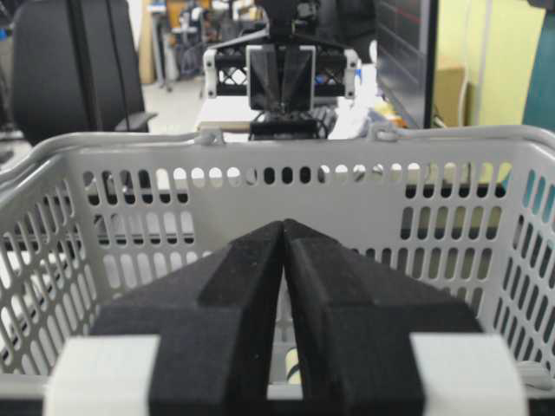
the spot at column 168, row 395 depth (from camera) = 3.1 inches
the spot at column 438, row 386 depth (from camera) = 3.1 inches
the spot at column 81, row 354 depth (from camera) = 3.2 inches
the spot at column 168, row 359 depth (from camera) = 3.1 inches
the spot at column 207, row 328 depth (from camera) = 3.4 inches
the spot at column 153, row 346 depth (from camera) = 3.2 inches
